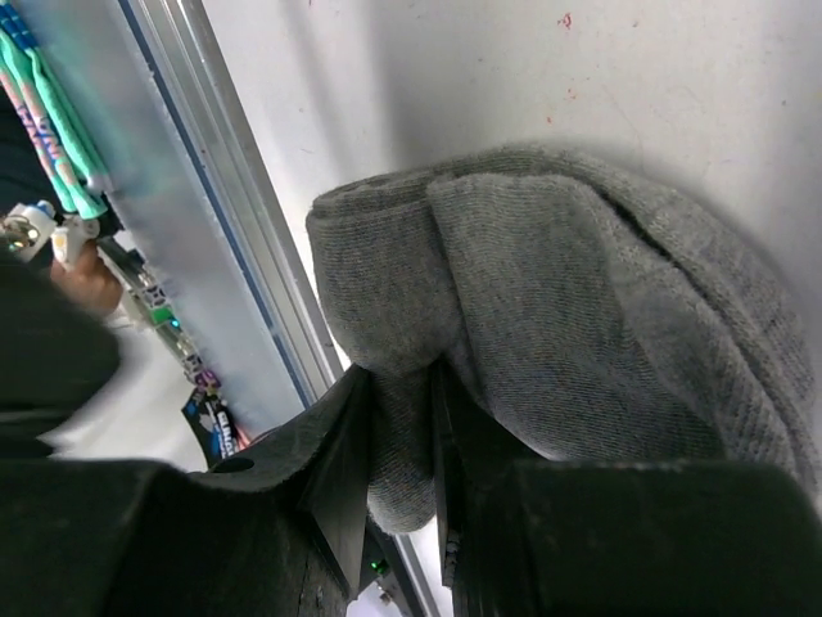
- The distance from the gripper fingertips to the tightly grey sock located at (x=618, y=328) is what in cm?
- around 7cm
